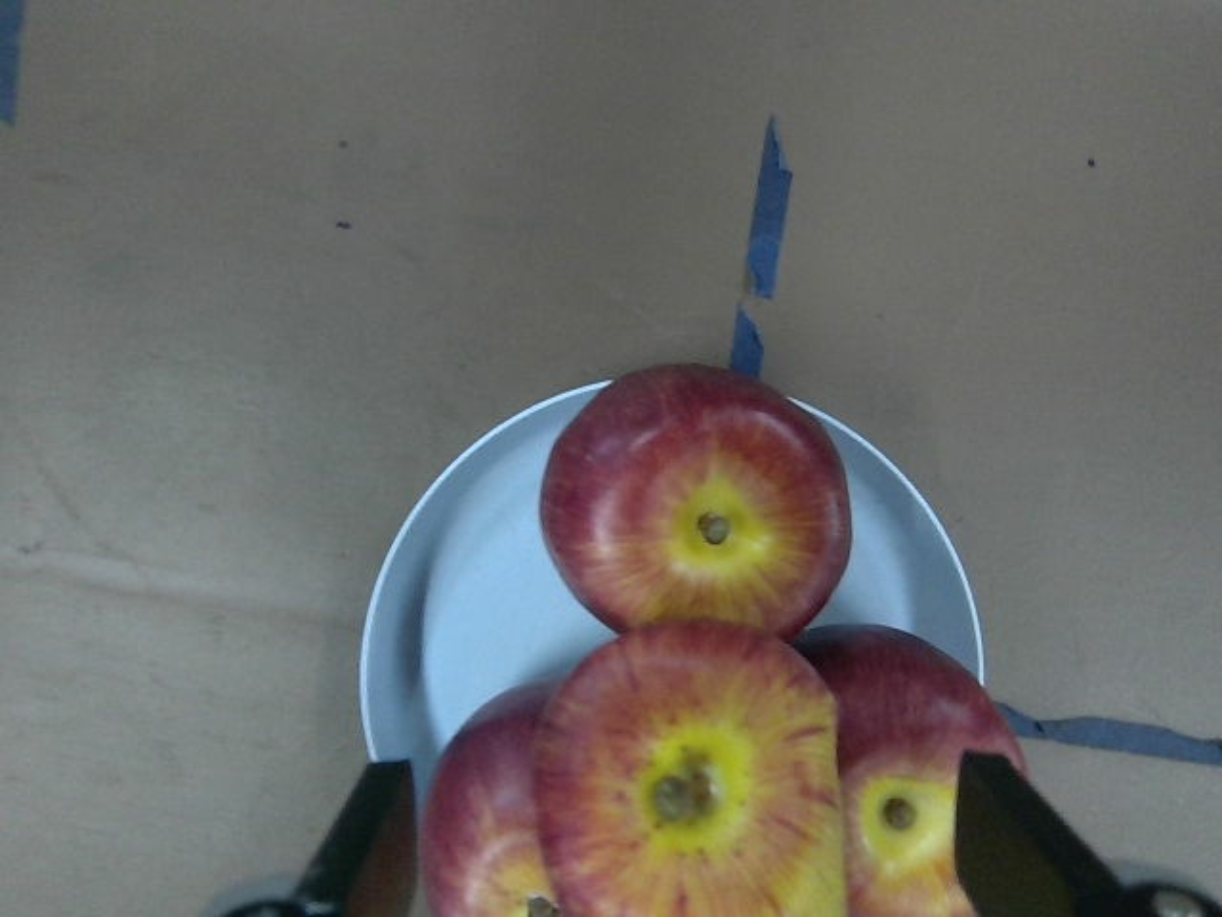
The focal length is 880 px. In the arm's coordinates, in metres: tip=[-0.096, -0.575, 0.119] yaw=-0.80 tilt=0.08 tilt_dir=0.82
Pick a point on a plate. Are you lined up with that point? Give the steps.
Plate: pixel (472, 616)
Spot straight below the gripper: (680, 772)
Offset right in the image: about -0.057 m
Offset up in the image: about 0.010 m
Image right, in the arm's axes = (cos(yaw), sin(yaw)) = (cos(-0.80), sin(-0.80)) = (0.697, -0.717)
Image up, in the arm's axes = (-sin(yaw), cos(yaw)) = (0.717, 0.697)
Move = offset right * image right + offset up * image up = -0.057 * (0.697, -0.717) + 0.010 * (0.717, 0.697) = (-0.033, 0.048) m
Goal = tip + move = (-0.096, -0.575) + (-0.033, 0.048) = (-0.129, -0.527) m
Length of the move = sqrt((-0.033)^2 + 0.048^2) = 0.058 m
Lined up (within 0.02 m)? 0.058 >= 0.02, so no
